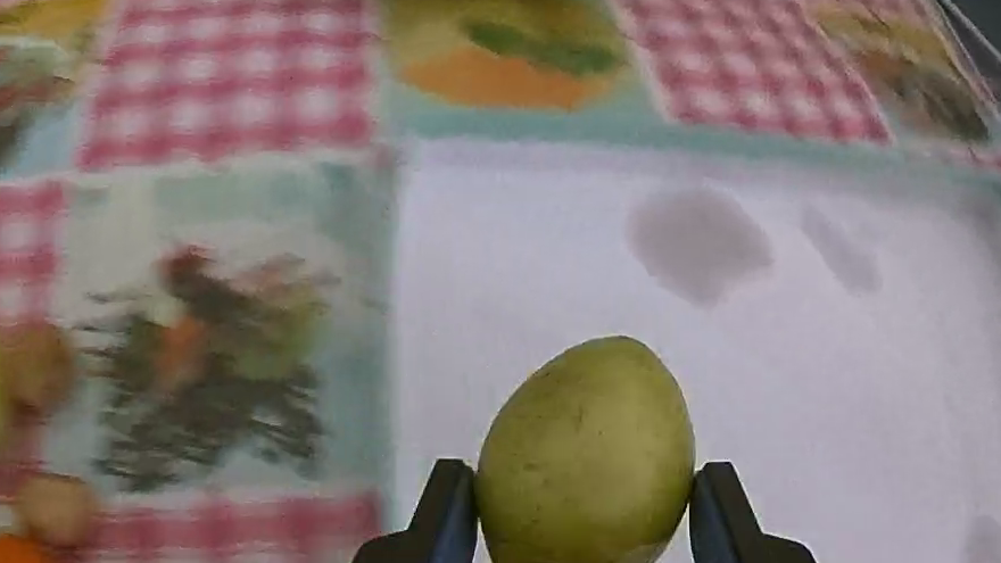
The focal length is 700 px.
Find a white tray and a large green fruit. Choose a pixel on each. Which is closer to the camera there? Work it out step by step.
White tray: at (837, 322), depth ≈ 27.2 cm
Large green fruit: at (585, 466), depth ≈ 10.3 cm
Depths: 10.3 < 27.2
Answer: large green fruit
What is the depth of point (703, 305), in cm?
25.9
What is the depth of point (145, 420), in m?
0.20
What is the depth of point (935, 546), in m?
0.24
